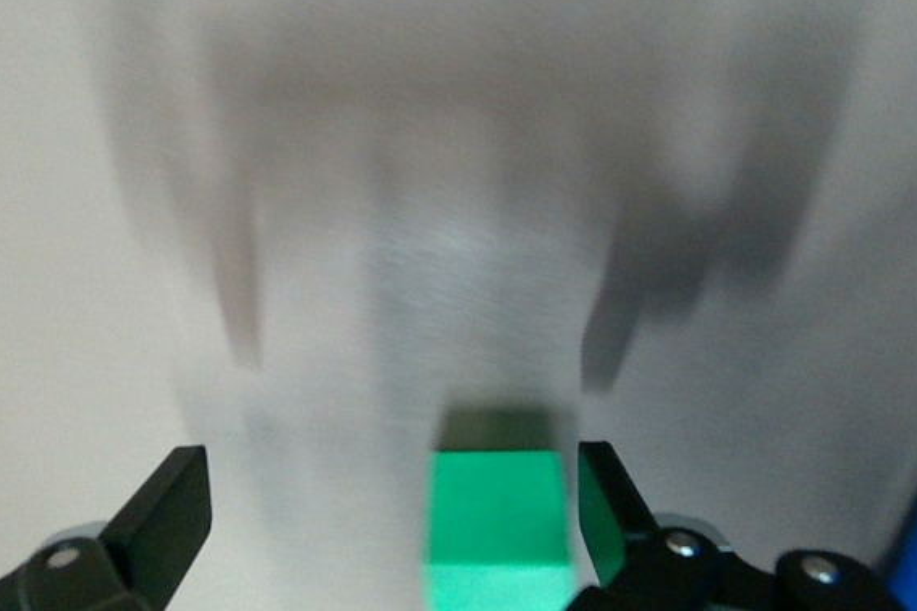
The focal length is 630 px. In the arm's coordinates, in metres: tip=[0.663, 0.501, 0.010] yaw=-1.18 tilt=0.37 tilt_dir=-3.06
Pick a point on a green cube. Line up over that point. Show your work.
Green cube: pixel (497, 522)
Where the gripper would land: (402, 417)
Error right in the image ≈ 0.027 m
Error up in the image ≈ -0.006 m
Image right, in the arm's axes = (cos(yaw), sin(yaw)) = (cos(-1.18), sin(-1.18)) = (0.381, -0.925)
Image up, in the arm's axes = (-sin(yaw), cos(yaw)) = (0.925, 0.381)
Move = error right × image right + error up × image up = 0.027 × (0.381, -0.925) + (-0.006) × (0.925, 0.381) = (0.005, -0.027) m
New position = tip + move = (0.663, 0.501) + (0.005, -0.027) = (0.668, 0.474) m
Distance to move = √(0.005² + (-0.027)²) = 0.027 m
Lined up before moving (within 0.02 m)? 0.027 ≥ 0.02, so no
